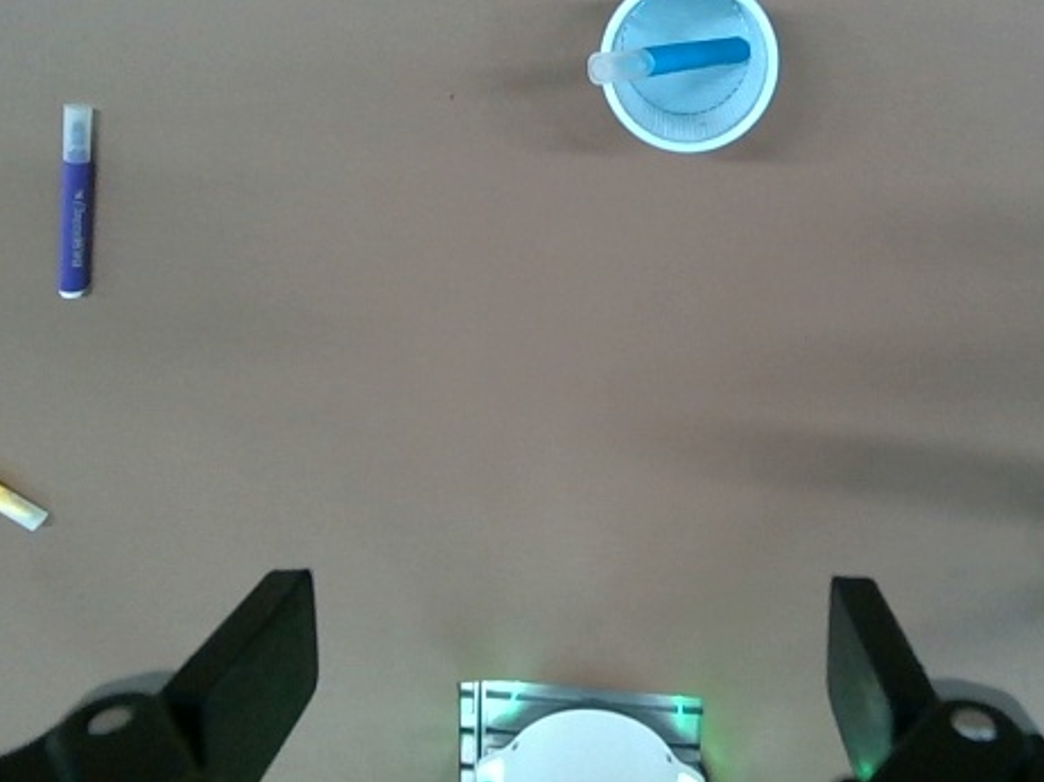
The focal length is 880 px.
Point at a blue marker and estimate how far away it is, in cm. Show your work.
Location: (77, 168)
Opposite edges: (75, 297), (80, 105)
Apparent size = √((80 - 75)² + (297 - 105)²) = 192 px
Actual size ≈ 13.0 cm
Depth = focal length × actual size / apparent size = 880 × 13.0 / 192 = 59.6 cm
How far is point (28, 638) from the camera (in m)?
0.699
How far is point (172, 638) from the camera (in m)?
0.695
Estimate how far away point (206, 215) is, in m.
0.578
